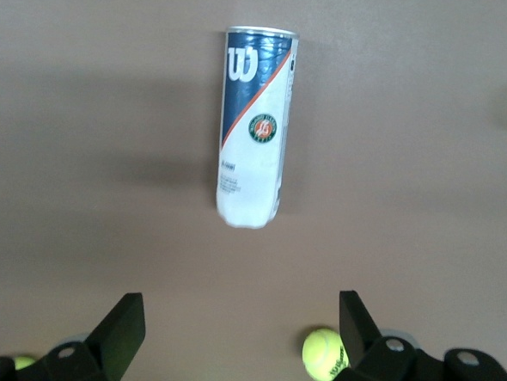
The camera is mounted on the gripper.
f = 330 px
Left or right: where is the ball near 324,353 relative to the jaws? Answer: right
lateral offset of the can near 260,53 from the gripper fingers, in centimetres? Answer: right by 0.9 centimetres
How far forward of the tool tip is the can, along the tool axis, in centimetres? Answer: 17.1 centimetres
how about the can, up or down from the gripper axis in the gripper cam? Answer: up
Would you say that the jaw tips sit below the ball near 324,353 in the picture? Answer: no
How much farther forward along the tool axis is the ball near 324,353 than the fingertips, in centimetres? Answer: 27.4 centimetres
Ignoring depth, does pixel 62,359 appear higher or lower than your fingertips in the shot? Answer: lower
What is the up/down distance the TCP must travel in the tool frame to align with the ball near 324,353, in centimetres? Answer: down by 22.1 centimetres
